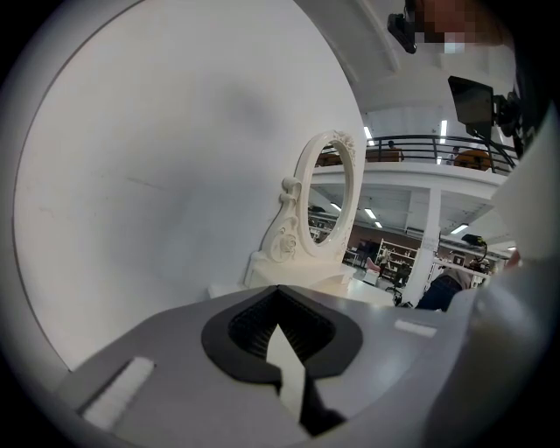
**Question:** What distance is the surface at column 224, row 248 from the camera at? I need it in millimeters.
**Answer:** 388 mm

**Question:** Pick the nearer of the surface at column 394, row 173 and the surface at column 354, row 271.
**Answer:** The surface at column 354, row 271

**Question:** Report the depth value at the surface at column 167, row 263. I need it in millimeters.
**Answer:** 288 mm

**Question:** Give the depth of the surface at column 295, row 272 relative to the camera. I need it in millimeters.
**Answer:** 475 mm

